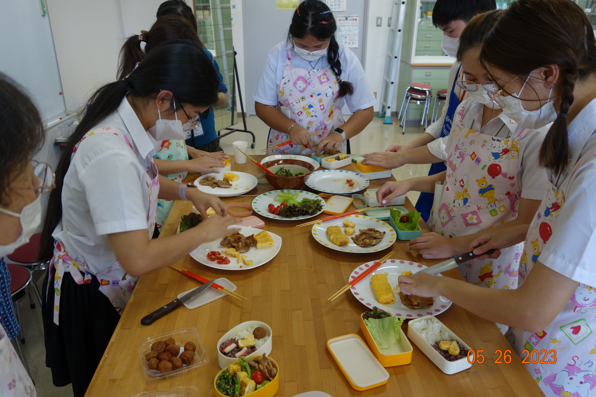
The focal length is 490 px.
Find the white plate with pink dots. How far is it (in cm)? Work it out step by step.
Location: (391, 277)
Opposite edges: (350, 274), (447, 308)
Apparent size = sqrt((447 - 350)^2 + (308 - 274)^2) = 103 px
True size: about 23.6 cm
Distance = focal length * true size / apparent size = 490 * 23.6 / 103 = 112.3 cm
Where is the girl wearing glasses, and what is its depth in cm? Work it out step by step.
Location: (480, 172)
Opposite edges: (487, 13), (503, 330)
Apparent size = sqrt((503 - 487)^2 + (330 - 13)^2) = 317 px
True size: about 82.2 cm
Distance = focal length * true size / apparent size = 490 * 82.2 / 317 = 127.1 cm
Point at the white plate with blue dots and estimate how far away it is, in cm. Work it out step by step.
Location: (336, 181)
Opposite edges: (304, 180), (369, 182)
Apparent size = sqrt((369 - 304)^2 + (182 - 180)^2) = 65 px
True size: about 22.3 cm
Distance = focal length * true size / apparent size = 490 * 22.3 / 65 = 168.1 cm
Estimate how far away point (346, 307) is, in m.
1.103
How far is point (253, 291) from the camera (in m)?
1.143
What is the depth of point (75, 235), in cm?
110.0
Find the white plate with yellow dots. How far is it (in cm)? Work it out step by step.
Location: (359, 225)
Opposite edges: (310, 231), (396, 235)
Apparent size = sqrt((396 - 310)^2 + (235 - 231)^2) = 86 px
True size: about 23.8 cm
Distance = focal length * true size / apparent size = 490 * 23.8 / 86 = 135.6 cm
